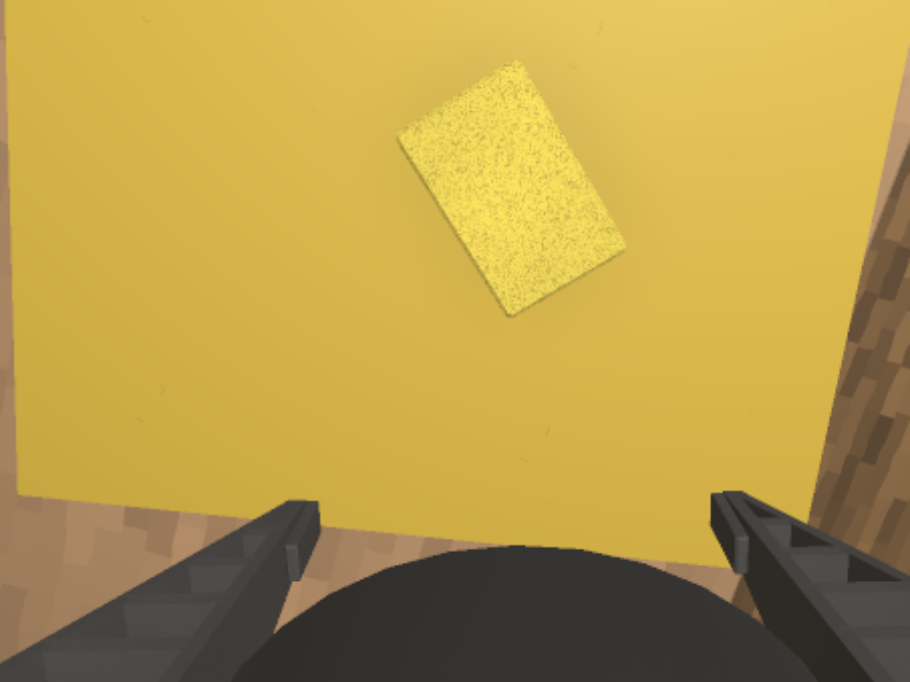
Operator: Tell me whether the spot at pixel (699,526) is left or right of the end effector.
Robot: For the spot at pixel (699,526), it's right.
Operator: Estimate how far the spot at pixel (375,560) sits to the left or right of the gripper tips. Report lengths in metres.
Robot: About 0.072 metres to the left, I think.
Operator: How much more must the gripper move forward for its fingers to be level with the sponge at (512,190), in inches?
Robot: I'd say 8.0 inches.
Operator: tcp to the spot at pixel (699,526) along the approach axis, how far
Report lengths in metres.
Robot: 0.244 metres or so.
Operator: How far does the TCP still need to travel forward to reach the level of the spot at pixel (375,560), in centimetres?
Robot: Around 24.4 centimetres to go.
